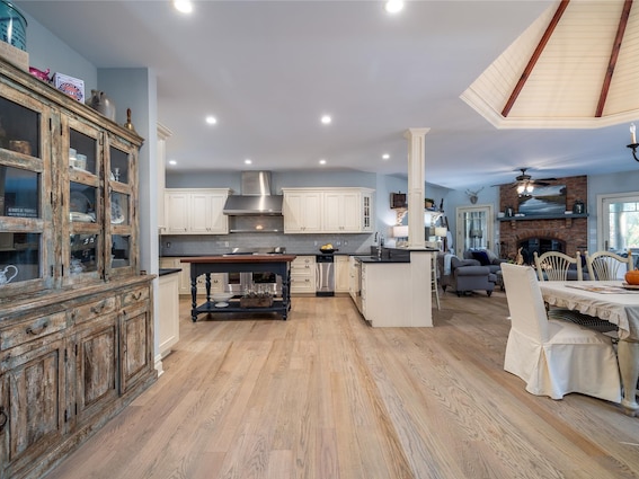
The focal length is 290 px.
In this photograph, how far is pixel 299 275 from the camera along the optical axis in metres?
6.13

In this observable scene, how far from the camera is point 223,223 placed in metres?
6.34

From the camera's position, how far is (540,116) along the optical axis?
403cm

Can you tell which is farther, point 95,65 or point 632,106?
point 632,106

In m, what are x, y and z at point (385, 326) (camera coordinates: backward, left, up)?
(-3.90, -0.90, -1.18)

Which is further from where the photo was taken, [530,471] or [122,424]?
[122,424]

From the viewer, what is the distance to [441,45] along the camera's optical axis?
2.34 meters

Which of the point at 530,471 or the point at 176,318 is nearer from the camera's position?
the point at 530,471

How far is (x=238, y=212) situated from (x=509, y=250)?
286 inches

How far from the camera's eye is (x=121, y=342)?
1997 mm

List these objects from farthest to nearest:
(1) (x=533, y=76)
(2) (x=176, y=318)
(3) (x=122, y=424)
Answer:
(1) (x=533, y=76)
(2) (x=176, y=318)
(3) (x=122, y=424)

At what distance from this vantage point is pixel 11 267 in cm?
139

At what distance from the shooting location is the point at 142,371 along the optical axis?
88.8 inches

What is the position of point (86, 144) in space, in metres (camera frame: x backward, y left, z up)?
(-1.87, 1.50, 0.61)

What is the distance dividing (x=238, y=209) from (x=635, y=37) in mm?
6415

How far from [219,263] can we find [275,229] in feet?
8.32

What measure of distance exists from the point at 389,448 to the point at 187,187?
258 inches

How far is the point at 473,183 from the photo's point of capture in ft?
26.3

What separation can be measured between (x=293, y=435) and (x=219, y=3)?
2.77 metres

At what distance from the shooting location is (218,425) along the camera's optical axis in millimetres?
1846

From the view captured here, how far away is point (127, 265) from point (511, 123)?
4878 mm

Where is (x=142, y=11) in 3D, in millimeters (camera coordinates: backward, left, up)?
(-1946, 1182, 1522)

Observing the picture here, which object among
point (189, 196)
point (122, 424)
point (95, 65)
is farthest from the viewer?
point (189, 196)
